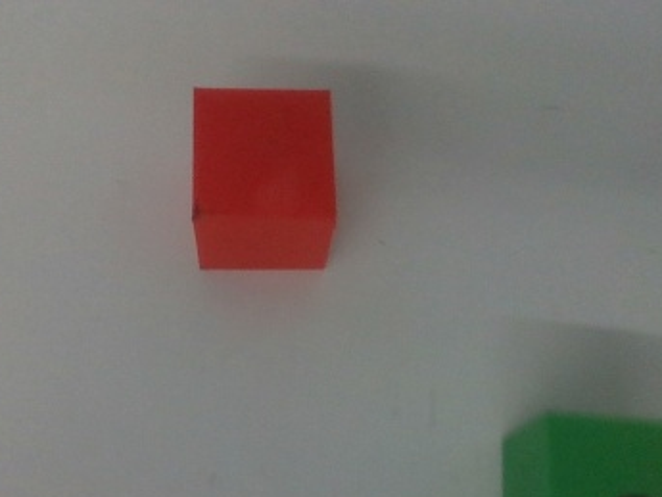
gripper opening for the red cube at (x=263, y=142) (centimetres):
4.6
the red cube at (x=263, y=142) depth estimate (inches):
11.6
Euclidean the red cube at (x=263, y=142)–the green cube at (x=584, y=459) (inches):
5.8
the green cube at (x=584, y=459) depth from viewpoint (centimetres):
27.3
